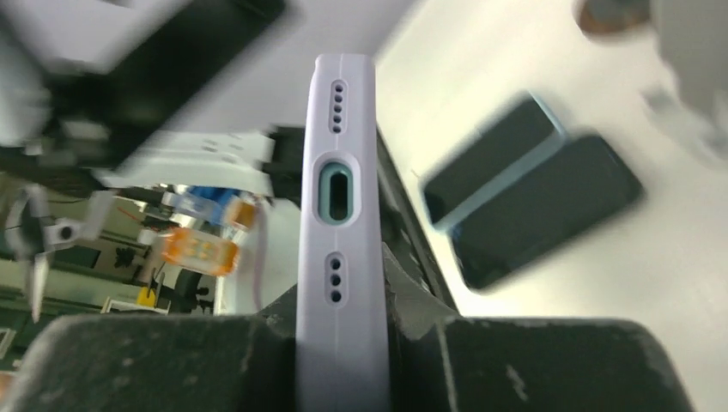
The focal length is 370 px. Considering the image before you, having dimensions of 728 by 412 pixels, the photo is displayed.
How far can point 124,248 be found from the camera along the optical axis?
4.330 meters

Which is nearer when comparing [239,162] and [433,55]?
[239,162]

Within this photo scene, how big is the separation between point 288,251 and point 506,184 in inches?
16.79

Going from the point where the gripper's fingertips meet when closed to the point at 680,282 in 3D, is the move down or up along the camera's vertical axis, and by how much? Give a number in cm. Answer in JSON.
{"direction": "down", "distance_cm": 2.7}

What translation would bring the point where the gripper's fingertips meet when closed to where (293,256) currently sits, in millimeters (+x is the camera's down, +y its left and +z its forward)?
(66, 116, 483)

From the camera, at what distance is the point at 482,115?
39.1 centimetres

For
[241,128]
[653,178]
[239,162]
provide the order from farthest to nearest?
[241,128] > [239,162] > [653,178]

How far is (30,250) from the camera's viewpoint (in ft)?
1.655

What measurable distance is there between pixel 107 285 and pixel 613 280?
5.352 meters

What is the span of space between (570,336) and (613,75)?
336 millimetres

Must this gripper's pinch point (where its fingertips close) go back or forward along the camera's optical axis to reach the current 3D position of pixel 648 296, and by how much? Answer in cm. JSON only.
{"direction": "forward", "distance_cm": 7.4}

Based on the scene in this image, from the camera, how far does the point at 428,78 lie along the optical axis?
49.8 centimetres

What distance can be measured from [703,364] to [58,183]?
56.8 centimetres

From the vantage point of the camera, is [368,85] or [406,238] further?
[406,238]

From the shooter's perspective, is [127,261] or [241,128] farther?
[127,261]

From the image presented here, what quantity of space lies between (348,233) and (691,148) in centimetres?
26.9

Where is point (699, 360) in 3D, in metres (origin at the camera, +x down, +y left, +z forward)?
(0.082, -0.180, 0.197)

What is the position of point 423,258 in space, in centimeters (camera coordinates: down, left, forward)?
(5.4, -6.4, 39.0)

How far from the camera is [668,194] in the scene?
234 mm

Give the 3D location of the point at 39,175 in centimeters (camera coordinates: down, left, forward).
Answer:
(-3.4, 34.6, 39.3)

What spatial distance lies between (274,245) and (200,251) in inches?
7.92

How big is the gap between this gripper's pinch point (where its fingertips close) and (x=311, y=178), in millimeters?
77

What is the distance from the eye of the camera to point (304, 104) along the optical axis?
2.403ft

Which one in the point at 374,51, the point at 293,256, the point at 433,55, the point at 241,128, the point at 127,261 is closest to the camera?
the point at 433,55

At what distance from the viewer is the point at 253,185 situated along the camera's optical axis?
42.8 cm

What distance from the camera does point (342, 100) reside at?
0.282 ft

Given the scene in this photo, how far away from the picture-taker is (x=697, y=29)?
189 millimetres
